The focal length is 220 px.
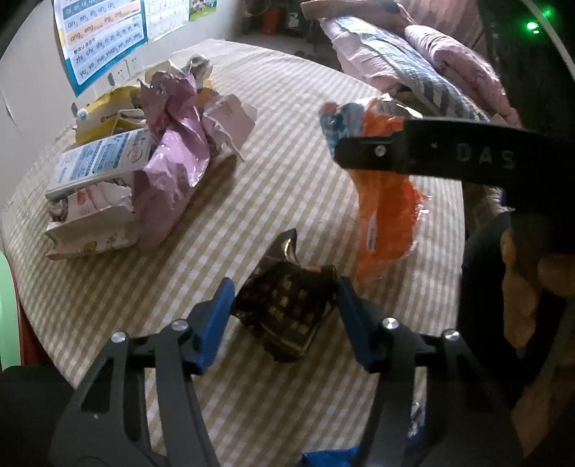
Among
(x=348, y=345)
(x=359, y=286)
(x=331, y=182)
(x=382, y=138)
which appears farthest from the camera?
(x=331, y=182)

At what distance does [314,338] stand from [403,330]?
7.5 centimetres

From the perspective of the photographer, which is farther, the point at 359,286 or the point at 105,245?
the point at 359,286

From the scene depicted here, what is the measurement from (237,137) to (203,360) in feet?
0.57

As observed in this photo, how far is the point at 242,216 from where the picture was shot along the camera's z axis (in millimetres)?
162

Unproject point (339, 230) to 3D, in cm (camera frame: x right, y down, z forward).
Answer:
(4.2, 0.3, 17.0)

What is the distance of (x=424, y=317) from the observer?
0.478 feet

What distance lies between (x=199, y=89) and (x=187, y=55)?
24.3cm

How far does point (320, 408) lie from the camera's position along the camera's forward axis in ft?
0.35

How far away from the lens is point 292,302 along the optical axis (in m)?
0.11

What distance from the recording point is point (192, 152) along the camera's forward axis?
14.1cm

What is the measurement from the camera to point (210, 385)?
0.10m

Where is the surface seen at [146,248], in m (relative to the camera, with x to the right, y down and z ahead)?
(-0.102, 0.017, 0.137)

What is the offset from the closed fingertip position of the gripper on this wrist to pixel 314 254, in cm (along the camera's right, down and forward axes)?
(2.1, -1.4, 2.7)

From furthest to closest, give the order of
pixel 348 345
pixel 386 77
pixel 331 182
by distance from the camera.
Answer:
pixel 386 77
pixel 331 182
pixel 348 345

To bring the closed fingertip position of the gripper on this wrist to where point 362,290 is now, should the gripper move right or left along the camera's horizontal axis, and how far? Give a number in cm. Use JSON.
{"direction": "right", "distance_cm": 5.6}

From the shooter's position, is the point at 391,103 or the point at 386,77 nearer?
the point at 391,103

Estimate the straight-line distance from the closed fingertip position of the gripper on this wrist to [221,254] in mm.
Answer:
49

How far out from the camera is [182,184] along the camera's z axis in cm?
11.5

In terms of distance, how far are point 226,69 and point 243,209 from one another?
25.7 centimetres

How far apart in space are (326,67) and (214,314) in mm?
414

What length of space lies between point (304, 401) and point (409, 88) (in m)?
0.47

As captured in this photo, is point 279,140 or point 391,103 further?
point 279,140

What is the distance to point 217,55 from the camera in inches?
11.57

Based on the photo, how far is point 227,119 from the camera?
0.17m

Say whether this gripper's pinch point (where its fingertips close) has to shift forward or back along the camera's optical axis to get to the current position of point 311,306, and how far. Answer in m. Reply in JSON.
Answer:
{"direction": "back", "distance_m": 0.023}

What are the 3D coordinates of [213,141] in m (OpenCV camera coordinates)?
(-0.054, -0.063, 0.151)
